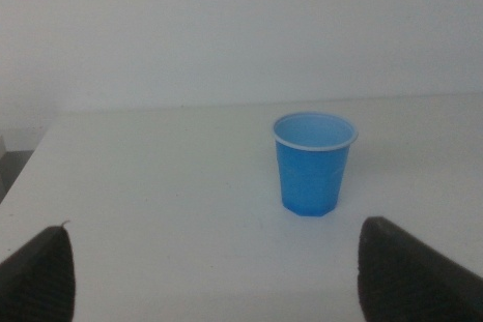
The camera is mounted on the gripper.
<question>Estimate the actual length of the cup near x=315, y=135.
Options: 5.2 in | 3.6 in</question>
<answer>3.6 in</answer>
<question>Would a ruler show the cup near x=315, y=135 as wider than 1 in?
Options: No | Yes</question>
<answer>Yes</answer>
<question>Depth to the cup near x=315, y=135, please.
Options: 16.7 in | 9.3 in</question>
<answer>16.7 in</answer>
